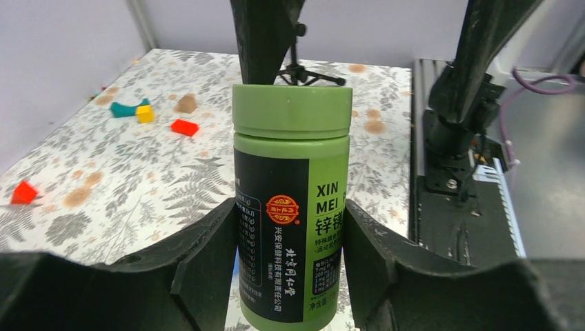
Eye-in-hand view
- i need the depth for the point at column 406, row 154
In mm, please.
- The depth is 512 millimetres.
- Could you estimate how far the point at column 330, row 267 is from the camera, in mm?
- I'd estimate 126 millimetres.
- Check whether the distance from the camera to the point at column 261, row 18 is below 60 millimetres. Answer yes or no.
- No.
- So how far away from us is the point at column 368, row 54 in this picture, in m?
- 0.746 metres, roughly.
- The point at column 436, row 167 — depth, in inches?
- I'd say 18.6 inches.
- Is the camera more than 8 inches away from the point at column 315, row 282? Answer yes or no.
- No.
